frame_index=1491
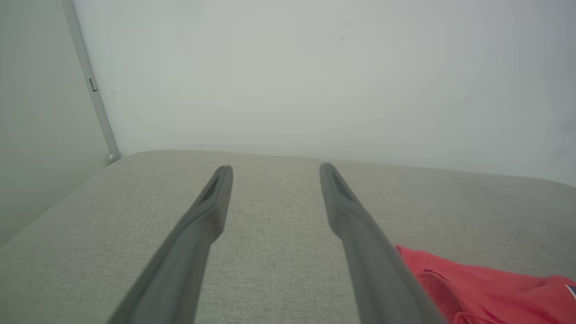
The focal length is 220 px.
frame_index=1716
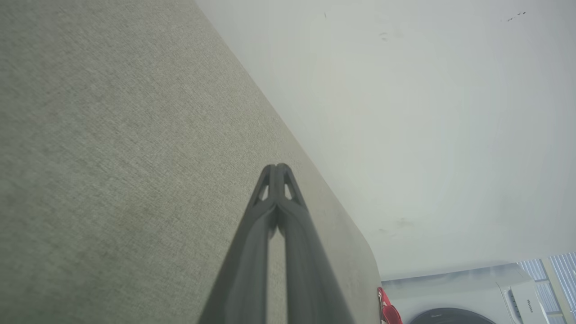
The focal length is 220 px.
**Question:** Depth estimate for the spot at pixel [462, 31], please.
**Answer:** 48.1cm

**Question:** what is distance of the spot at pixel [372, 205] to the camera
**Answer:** 85.2cm

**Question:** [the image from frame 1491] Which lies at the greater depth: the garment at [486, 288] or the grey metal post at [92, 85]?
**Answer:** the grey metal post

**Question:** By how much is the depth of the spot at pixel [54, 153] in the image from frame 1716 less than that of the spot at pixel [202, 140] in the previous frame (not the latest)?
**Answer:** 56.4cm

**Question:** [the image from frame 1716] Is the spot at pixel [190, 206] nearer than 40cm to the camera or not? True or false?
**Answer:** true

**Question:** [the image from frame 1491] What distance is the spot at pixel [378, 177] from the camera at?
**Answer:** 43.8cm

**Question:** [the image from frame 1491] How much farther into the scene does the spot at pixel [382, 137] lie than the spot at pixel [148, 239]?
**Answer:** 38.0cm

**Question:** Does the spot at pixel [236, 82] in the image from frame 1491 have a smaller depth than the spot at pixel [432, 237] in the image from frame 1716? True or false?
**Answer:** true

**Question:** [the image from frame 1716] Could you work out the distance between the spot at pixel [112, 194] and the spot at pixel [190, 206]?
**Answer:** 5.9cm

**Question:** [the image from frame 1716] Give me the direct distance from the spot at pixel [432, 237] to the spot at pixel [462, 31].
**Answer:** 82.9cm

